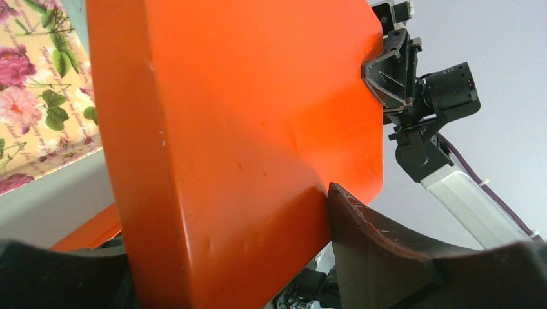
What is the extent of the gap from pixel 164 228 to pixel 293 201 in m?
0.06

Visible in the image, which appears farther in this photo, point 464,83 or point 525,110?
point 525,110

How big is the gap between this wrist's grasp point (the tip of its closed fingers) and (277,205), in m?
0.05

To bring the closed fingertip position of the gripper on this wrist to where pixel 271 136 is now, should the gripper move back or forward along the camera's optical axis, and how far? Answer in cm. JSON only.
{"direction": "back", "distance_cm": 4.5}

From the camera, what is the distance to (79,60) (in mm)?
267

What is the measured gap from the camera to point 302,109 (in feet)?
0.43

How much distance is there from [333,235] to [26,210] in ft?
0.88

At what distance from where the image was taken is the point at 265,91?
0.10 m

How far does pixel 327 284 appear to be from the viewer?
0.58 metres

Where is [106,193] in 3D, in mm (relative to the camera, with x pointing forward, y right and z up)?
(297, -181, -41)

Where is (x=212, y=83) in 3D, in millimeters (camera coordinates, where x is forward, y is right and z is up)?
(80, -18, 21)

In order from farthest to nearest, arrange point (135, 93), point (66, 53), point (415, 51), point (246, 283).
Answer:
1. point (415, 51)
2. point (66, 53)
3. point (246, 283)
4. point (135, 93)

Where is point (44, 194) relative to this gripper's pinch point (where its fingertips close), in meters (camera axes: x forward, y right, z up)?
(0.100, -0.208, -0.017)

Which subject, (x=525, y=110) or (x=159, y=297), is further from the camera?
(x=525, y=110)

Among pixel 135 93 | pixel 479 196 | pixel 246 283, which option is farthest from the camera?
pixel 479 196

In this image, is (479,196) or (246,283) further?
(479,196)

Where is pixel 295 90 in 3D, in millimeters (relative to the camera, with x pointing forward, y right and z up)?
(126, 9, 30)

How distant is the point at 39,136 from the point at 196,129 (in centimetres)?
25.7

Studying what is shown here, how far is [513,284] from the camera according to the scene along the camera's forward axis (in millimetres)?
36

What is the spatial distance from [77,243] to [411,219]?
786mm

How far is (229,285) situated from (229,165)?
0.112 ft

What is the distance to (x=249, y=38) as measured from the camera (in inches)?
3.88

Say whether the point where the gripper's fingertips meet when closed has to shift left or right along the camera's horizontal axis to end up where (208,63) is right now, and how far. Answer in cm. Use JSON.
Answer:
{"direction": "left", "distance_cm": 1.7}

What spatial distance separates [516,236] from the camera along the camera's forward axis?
379mm

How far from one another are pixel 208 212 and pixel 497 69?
735 mm

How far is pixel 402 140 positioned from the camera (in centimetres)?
39.5

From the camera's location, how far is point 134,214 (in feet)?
0.21
